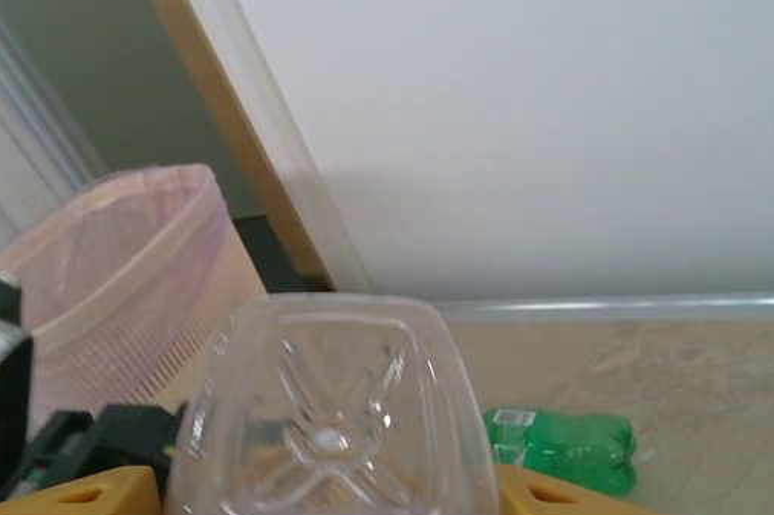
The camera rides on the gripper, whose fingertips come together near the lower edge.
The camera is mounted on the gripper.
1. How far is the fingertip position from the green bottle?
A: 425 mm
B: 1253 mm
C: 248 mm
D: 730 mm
A
